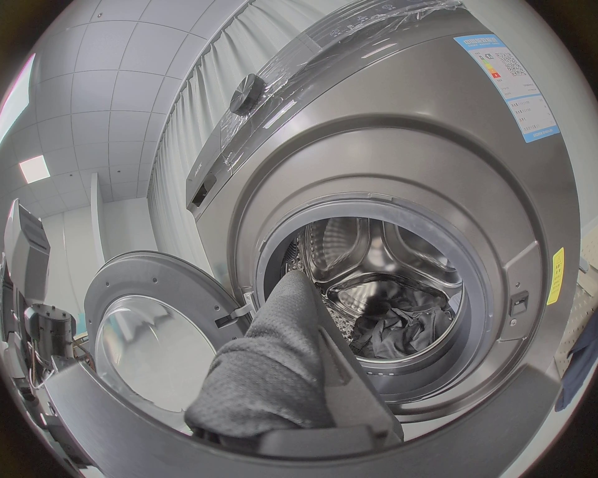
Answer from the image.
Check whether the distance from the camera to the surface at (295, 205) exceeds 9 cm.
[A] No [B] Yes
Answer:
[B]
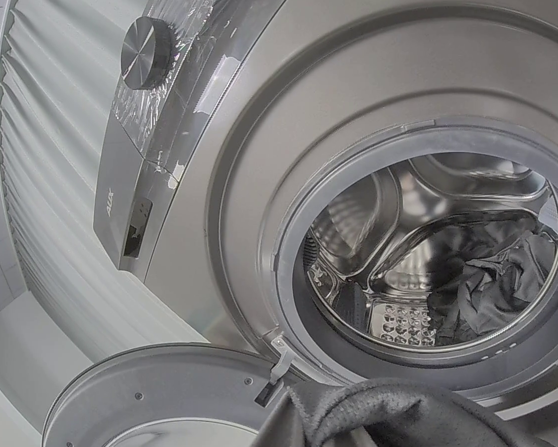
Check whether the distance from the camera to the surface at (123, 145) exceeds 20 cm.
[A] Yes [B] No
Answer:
[A]
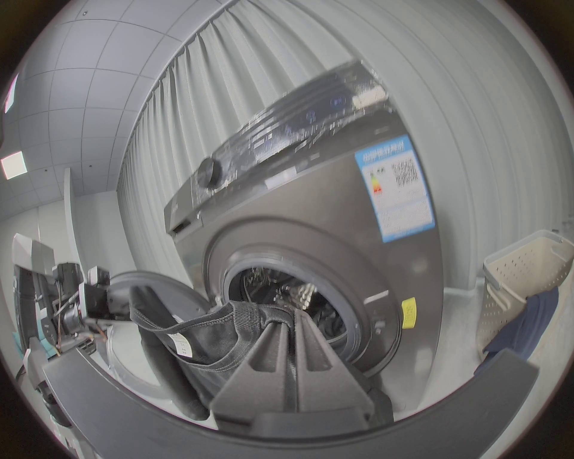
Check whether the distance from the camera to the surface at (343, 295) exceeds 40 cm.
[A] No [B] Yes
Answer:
[A]
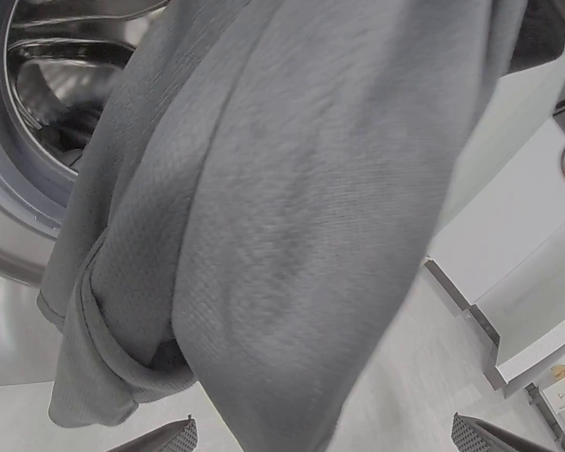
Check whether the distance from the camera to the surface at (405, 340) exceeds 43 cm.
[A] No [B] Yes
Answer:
[B]
